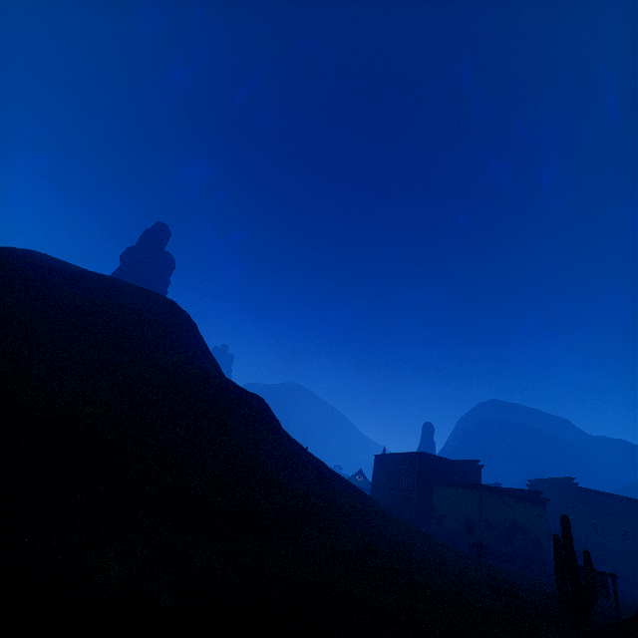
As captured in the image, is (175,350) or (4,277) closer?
(4,277)

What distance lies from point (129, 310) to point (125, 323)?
3.66 metres

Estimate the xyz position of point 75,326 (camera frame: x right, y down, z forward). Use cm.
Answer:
(-1919, 59, 2511)

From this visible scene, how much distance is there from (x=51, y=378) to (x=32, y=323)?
24.4 ft

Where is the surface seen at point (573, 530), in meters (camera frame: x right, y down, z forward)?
(38.50, 32.02, 48.22)

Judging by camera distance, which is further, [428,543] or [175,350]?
[175,350]

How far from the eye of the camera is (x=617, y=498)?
4816cm

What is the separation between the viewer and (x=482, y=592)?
16688 millimetres

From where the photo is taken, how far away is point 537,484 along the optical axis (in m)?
58.9

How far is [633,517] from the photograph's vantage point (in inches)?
1855

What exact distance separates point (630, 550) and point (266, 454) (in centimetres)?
5552

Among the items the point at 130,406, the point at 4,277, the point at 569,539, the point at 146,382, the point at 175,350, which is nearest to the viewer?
the point at 569,539

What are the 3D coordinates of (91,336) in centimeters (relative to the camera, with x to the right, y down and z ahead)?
(-1797, 138, 2517)

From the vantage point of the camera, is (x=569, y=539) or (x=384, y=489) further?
(x=384, y=489)

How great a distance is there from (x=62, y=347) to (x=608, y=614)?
1529 inches

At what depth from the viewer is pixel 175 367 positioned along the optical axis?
28406 millimetres

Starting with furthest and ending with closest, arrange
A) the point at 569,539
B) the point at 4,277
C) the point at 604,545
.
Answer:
1. the point at 604,545
2. the point at 4,277
3. the point at 569,539

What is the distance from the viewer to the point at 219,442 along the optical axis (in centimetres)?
2131

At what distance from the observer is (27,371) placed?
16.6m

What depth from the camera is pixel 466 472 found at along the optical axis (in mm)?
52750

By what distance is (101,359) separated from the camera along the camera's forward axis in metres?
23.2

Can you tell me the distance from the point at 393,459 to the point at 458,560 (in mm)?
31252

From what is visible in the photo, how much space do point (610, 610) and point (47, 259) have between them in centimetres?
6865
